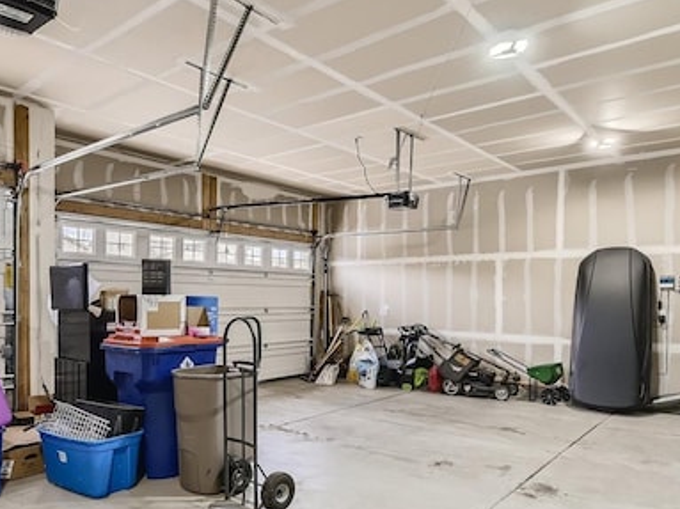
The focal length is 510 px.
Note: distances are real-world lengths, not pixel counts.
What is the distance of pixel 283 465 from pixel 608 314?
4419 millimetres

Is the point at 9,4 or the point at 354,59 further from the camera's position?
the point at 354,59

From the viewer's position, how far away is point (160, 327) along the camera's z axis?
3.61m

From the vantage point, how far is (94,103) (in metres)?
4.67

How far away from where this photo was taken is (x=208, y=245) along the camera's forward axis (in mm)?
7157

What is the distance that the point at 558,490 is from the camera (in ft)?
11.8

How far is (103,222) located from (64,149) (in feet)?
2.91

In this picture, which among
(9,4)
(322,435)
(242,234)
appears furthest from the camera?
(242,234)

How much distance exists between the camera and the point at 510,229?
7697 mm

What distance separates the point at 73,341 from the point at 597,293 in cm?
580

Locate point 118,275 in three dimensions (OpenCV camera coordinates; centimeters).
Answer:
(-267, 27, 589)

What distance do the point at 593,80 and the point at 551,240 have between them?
3216 millimetres

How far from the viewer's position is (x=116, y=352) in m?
3.53

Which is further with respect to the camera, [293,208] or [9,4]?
[293,208]

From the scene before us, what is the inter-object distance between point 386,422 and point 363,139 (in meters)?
3.09

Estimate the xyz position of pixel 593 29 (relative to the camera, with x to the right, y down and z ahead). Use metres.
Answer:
(1.61, -1.43, 3.66)

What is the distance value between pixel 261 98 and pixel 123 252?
108 inches

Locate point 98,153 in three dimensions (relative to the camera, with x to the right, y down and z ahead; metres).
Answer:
(-2.83, -1.16, 5.83)

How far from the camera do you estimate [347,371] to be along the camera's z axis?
27.5 ft

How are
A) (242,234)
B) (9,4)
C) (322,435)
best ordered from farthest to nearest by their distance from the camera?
(242,234), (322,435), (9,4)

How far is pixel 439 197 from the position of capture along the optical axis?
327 inches

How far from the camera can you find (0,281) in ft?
14.1

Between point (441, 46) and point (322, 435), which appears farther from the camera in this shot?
point (322, 435)
